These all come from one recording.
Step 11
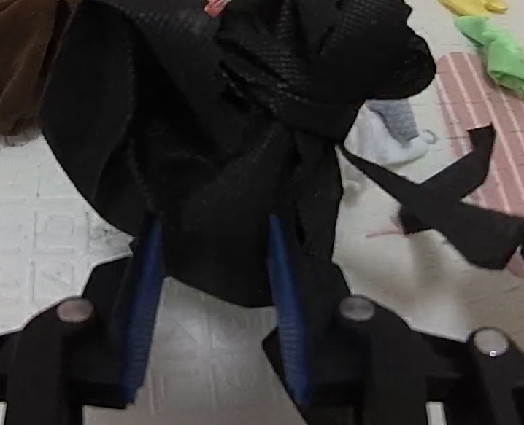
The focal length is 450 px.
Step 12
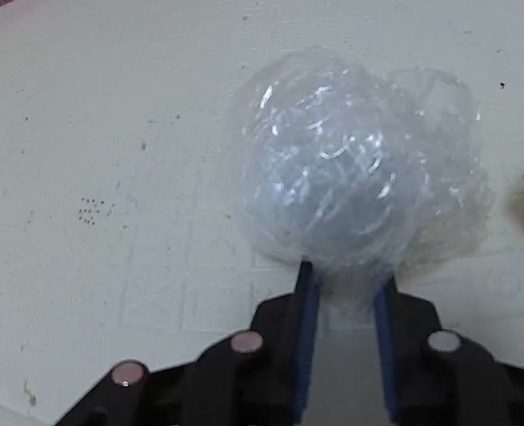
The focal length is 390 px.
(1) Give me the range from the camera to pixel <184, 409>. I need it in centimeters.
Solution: 6.6 centimeters
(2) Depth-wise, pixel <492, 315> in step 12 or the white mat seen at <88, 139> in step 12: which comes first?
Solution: pixel <492, 315> in step 12
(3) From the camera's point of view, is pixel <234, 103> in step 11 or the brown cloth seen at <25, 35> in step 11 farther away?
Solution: the brown cloth seen at <25, 35> in step 11
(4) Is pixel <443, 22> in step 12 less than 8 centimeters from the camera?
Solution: no
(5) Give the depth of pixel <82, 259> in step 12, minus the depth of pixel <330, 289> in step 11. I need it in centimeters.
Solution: 6.0 centimeters
